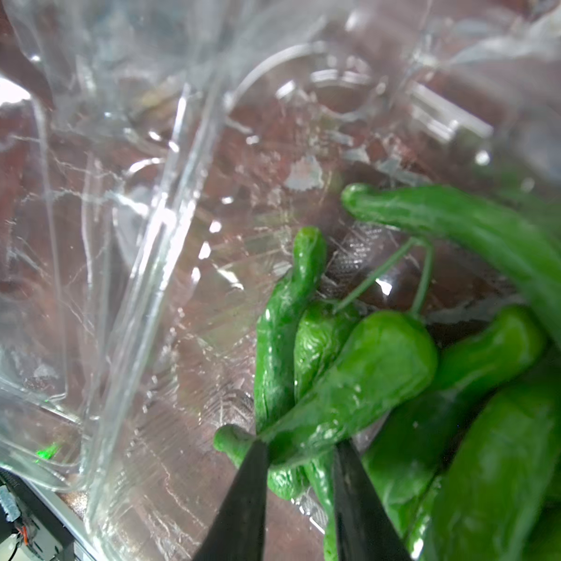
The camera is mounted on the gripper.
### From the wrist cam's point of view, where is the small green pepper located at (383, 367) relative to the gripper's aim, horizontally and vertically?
right 0.8 inches and up 1.3 inches

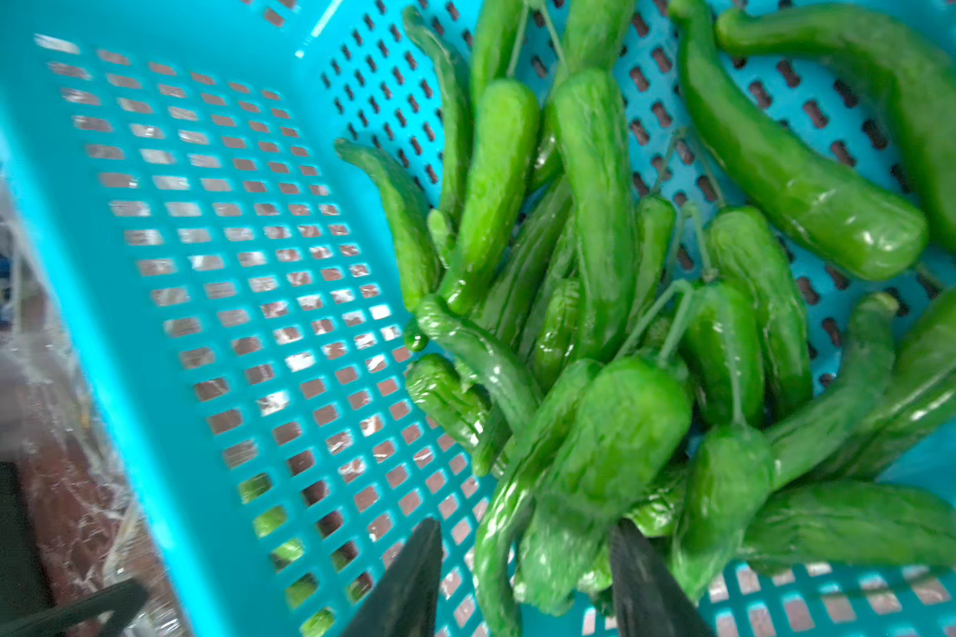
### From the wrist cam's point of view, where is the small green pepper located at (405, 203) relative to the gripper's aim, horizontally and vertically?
left 2.1 inches and up 2.3 inches

